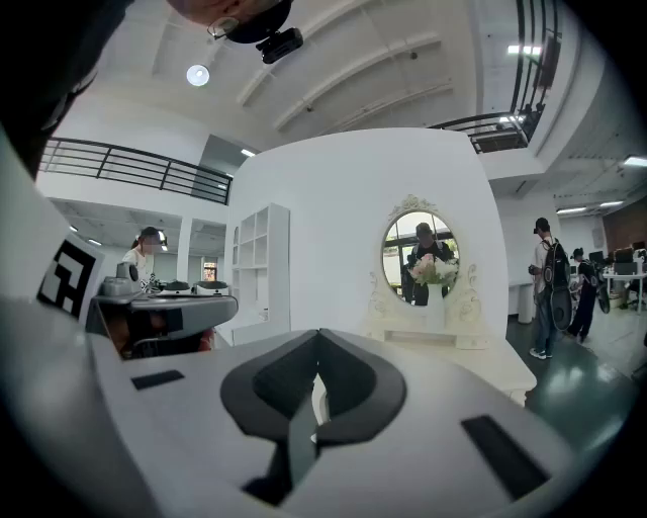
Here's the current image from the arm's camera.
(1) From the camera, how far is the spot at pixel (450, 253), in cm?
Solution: Close to 67.4 cm.
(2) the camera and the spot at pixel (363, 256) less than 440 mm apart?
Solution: no
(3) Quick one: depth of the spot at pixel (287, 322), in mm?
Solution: Maybe 1394 mm.
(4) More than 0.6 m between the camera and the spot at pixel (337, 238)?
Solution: yes
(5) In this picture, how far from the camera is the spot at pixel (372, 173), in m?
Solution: 0.995 m, roughly.
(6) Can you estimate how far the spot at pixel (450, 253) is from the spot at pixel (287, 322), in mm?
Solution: Straight line: 1405 mm.
